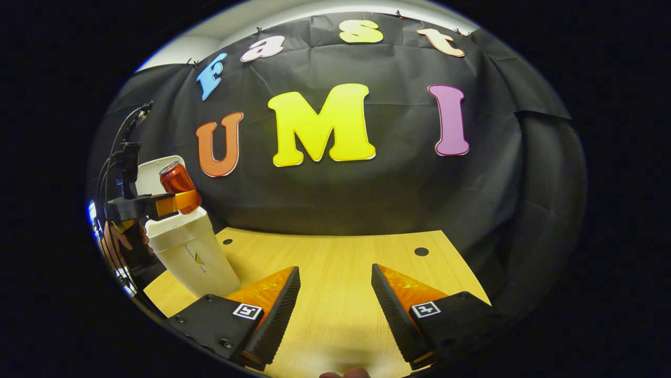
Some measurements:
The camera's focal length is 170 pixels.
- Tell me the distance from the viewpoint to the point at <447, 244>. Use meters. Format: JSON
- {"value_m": 0.495}
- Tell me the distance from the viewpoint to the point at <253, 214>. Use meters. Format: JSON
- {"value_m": 0.660}
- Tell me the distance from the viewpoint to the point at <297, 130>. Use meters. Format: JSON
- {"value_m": 0.500}
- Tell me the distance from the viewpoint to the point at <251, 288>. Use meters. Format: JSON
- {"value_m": 0.094}
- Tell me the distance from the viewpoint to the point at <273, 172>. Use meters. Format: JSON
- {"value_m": 0.564}
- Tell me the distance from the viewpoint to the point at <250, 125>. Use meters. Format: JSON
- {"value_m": 0.515}
